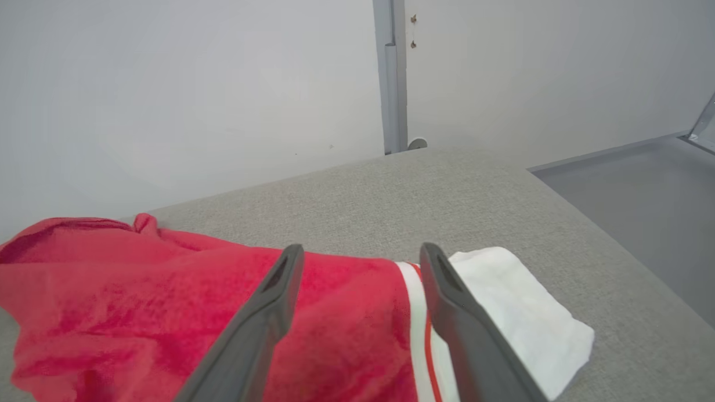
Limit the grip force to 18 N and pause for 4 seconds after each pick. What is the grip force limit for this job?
18 N
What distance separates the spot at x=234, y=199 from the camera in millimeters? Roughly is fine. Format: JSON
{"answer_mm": 329}
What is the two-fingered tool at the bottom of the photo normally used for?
It is used to grasp and move objects.
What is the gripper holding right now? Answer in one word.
Nothing
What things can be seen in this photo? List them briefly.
Red fabric, white fabric, grey surface, pale walls, gripper fingers
